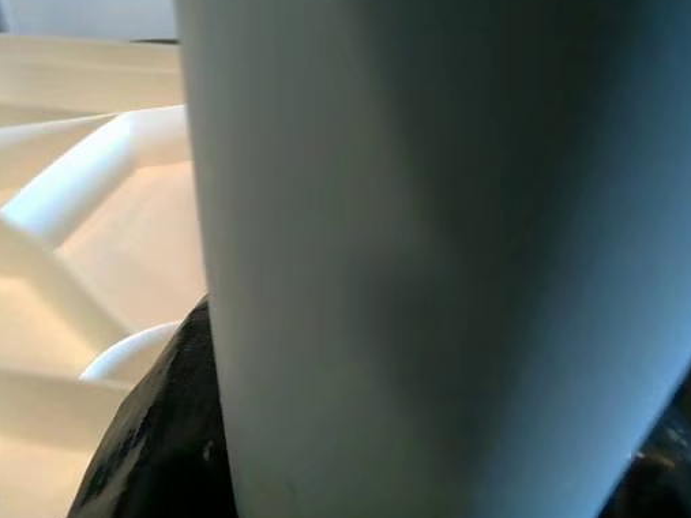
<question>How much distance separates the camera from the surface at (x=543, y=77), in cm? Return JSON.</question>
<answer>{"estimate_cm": 3.9}</answer>
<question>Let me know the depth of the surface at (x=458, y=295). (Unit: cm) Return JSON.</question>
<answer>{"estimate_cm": 4.8}</answer>
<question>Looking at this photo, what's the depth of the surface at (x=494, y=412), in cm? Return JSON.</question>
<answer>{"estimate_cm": 5.3}</answer>
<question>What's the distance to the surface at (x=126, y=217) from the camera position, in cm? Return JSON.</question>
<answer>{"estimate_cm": 23.1}</answer>
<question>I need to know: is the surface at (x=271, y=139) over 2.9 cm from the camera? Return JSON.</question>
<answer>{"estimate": true}</answer>
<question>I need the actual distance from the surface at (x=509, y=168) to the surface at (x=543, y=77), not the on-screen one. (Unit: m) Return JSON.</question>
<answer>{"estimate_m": 0.007}</answer>
